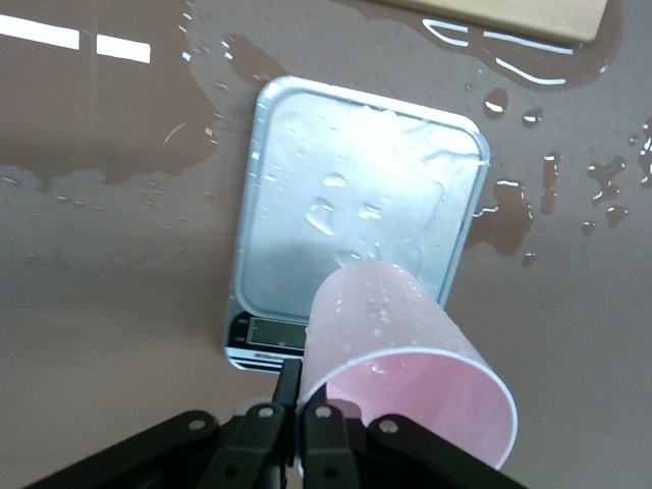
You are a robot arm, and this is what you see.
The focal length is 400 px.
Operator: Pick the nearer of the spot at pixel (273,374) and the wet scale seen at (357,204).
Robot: the wet scale seen at (357,204)
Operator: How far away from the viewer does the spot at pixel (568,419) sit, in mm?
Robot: approx. 365 mm
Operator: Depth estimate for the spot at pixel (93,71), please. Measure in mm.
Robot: approx. 240 mm
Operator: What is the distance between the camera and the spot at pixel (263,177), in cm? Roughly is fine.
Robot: approx. 23 cm
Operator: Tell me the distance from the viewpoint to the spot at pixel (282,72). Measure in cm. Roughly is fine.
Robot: approx. 25 cm
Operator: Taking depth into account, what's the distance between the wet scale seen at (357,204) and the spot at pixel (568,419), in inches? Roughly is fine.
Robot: approx. 12 in
